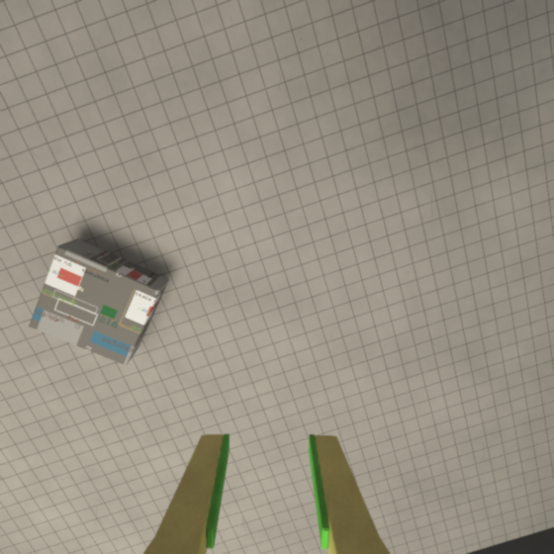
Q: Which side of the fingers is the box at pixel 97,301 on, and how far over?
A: Left by 4.7 inches
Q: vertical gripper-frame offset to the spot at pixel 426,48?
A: Up by 6.3 inches
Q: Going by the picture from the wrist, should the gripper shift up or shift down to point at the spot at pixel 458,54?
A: Up
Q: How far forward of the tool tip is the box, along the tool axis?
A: Around 5.8 inches
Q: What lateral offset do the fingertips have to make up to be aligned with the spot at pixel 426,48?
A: Right by 4.2 inches
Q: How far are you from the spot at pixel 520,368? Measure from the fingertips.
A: Around 11.9 inches
